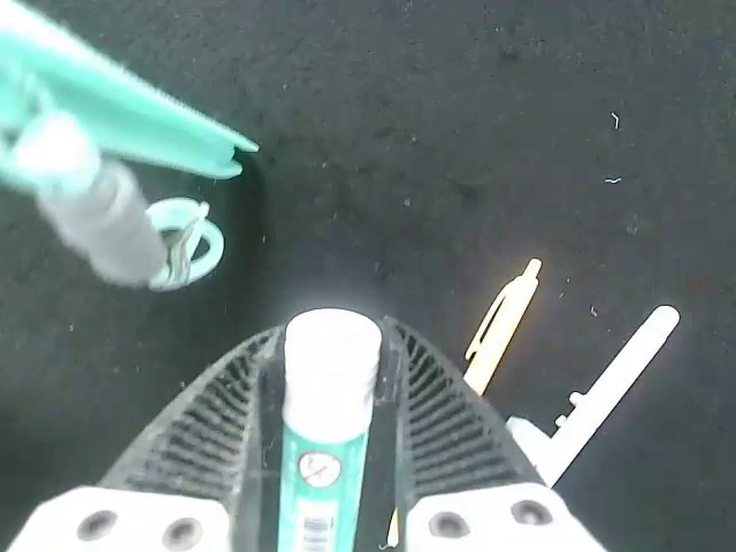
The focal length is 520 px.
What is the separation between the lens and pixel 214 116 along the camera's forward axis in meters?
0.26

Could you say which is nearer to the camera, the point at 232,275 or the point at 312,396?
the point at 312,396

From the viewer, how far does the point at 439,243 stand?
0.826 feet

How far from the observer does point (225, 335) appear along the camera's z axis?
0.23m

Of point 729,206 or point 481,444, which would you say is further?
point 729,206

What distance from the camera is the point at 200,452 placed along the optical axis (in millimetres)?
88

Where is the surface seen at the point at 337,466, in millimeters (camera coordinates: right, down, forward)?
(-6, 49, 130)

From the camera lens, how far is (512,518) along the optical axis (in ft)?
0.25

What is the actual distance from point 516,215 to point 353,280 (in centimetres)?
8.8

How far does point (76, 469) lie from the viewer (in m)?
0.22

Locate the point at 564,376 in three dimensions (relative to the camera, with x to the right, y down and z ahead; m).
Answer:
(0.094, 0.050, 0.244)

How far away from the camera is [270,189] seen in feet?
0.82

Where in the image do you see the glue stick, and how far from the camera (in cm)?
(326, 460), 12.9 cm

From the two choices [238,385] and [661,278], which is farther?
[661,278]

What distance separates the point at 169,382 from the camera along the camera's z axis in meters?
0.23

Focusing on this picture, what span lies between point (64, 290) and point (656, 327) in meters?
0.27

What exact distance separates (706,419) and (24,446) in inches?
11.91

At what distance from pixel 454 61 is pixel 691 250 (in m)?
0.15
